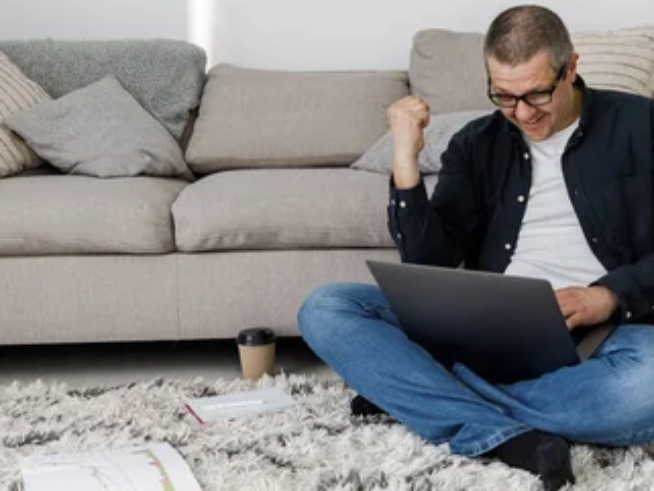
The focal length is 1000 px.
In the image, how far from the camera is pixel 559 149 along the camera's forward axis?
1.83 metres

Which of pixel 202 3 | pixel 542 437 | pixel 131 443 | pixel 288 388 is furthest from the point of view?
pixel 202 3

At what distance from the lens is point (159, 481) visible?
1.60 m

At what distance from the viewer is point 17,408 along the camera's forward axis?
6.91ft

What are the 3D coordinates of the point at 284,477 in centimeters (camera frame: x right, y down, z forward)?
(-7, 37, 162)

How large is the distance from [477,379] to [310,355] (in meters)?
0.88

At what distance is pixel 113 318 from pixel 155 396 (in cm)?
31

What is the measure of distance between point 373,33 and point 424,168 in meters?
1.00

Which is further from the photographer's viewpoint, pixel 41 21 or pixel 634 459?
pixel 41 21

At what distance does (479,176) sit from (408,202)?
0.63 ft

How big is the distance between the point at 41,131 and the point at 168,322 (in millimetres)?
673

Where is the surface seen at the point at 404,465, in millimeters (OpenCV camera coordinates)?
(128, 363, 1650)

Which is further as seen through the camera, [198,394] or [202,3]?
[202,3]

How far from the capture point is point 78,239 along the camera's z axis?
236 cm

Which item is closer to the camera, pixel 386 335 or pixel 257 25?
pixel 386 335

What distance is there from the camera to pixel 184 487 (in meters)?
1.58

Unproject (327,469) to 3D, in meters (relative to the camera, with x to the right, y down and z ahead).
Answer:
(0.00, 0.37, 1.66)

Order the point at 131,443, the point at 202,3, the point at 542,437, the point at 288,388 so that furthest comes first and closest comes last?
1. the point at 202,3
2. the point at 288,388
3. the point at 131,443
4. the point at 542,437

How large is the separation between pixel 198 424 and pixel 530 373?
0.65 metres

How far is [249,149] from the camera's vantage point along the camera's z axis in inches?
113

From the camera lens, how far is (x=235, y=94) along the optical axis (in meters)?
2.96

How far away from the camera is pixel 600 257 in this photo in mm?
1778

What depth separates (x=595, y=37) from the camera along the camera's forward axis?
274cm
